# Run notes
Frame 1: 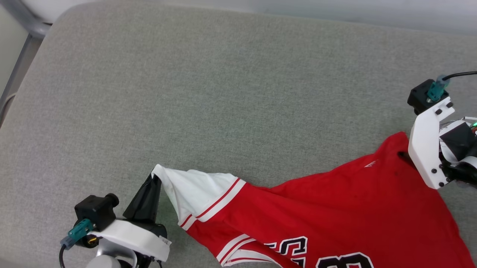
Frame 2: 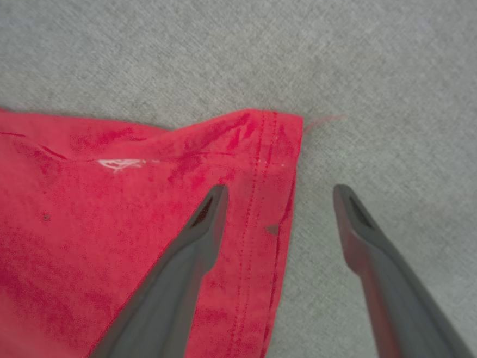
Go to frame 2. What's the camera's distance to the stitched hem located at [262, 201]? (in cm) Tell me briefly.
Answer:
Roughly 13.2 cm from the viewpoint.
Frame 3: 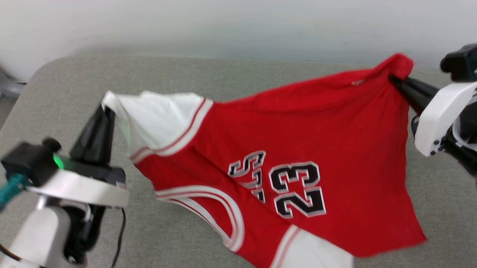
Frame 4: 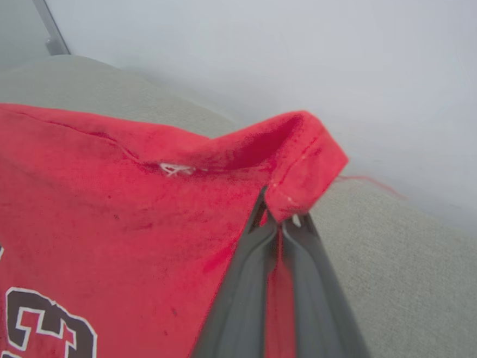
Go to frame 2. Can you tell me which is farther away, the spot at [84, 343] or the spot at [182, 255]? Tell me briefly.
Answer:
That's the spot at [84, 343].
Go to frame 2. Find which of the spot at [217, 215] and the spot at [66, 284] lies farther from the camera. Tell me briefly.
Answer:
The spot at [66, 284] is the more distant one.
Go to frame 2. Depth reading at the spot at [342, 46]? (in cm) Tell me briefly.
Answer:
12.0 cm from the camera.
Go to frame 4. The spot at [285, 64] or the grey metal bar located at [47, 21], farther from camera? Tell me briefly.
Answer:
It's the grey metal bar located at [47, 21].
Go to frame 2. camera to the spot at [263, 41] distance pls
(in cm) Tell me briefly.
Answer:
The camera is 12.1 cm from the spot at [263, 41].
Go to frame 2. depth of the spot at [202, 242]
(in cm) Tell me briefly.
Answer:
Somewhere near 8.0 cm.
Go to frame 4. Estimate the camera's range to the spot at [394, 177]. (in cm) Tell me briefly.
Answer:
I'd say 50.8 cm.
